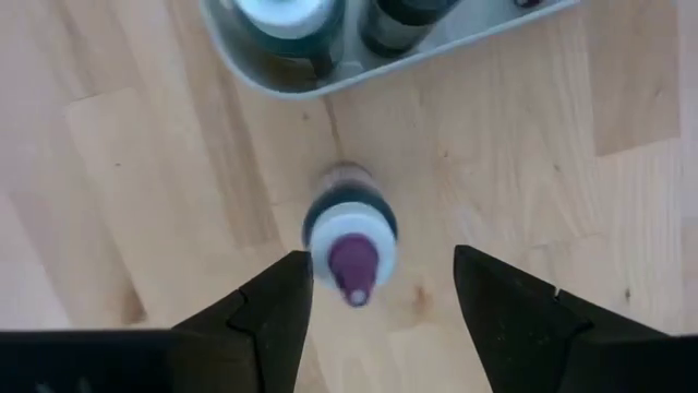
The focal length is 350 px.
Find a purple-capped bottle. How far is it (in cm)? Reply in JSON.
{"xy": [350, 224], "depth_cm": 10.8}
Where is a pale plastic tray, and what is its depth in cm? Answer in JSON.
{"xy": [481, 18], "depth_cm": 18.2}
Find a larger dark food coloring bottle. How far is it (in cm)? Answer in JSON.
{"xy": [281, 16], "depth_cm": 9.3}
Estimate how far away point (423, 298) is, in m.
0.216
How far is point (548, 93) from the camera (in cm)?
19.2
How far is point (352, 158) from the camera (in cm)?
19.5
